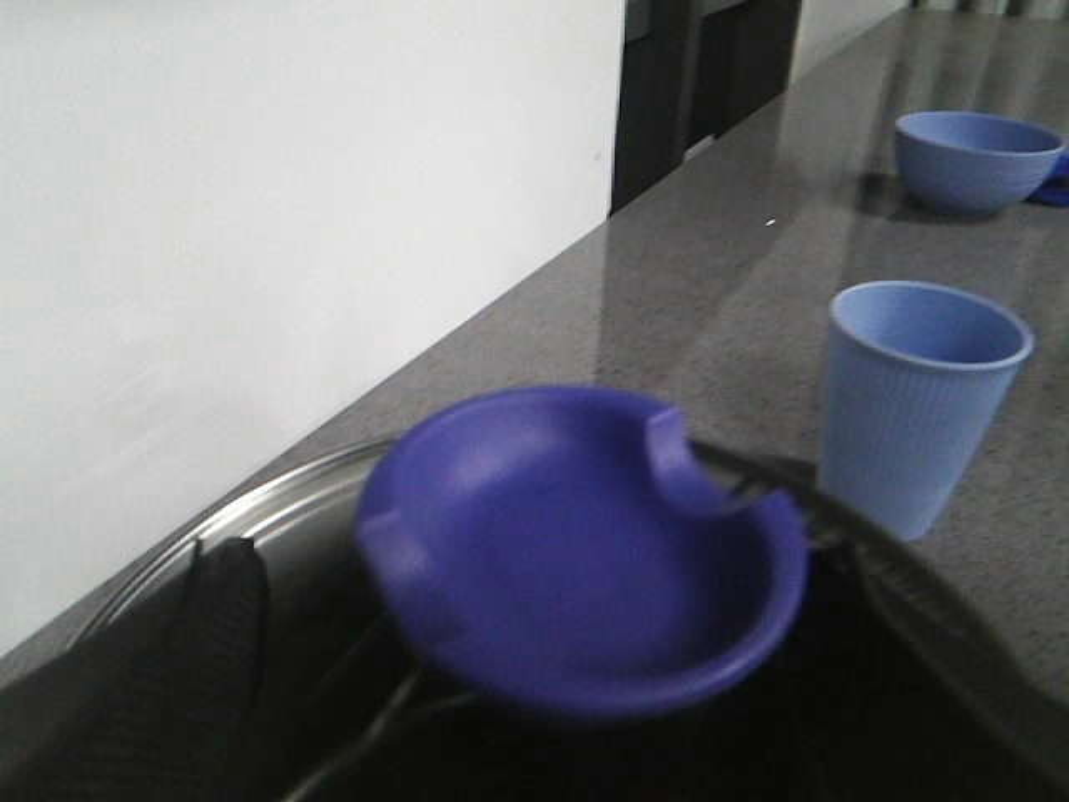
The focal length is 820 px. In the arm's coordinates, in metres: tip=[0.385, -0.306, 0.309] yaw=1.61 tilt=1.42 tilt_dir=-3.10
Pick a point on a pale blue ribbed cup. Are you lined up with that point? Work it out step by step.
Pale blue ribbed cup: pixel (926, 375)
Spot straight below the gripper: (532, 602)
Gap right in the image ≈ 0.163 m
Gap up in the image ≈ 0.209 m
Image right, in the arm's axes = (cos(yaw), sin(yaw)) = (cos(1.61), sin(1.61)) = (-0.039, 0.999)
Image up, in the arm's axes = (-sin(yaw), cos(yaw)) = (-0.999, -0.039)
Move = gap right × image right + gap up × image up = 0.163 × (-0.039, 0.999) + 0.209 × (-0.999, -0.039) = (-0.215, 0.155) m
New position = tip + move = (0.385, -0.306) + (-0.215, 0.155) = (0.170, -0.151) m
Distance to move = √((-0.215)² + 0.155²) = 0.265 m
Lined up (within 0.02 m)? 0.265 ≥ 0.02, so no
